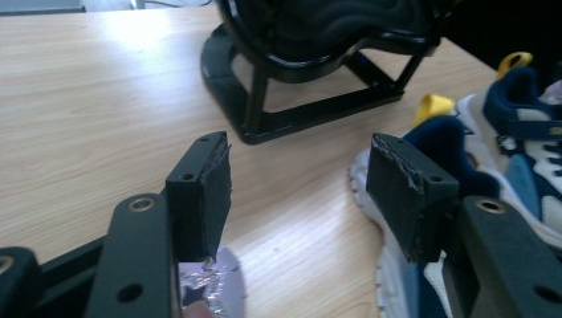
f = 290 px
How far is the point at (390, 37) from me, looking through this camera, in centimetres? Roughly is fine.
31 centimetres

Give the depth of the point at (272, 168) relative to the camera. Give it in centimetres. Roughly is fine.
30 centimetres

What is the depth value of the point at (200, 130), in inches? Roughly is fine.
12 inches

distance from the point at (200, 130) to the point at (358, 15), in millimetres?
209 millimetres

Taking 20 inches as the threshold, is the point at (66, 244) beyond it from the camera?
no

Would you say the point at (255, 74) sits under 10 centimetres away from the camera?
no

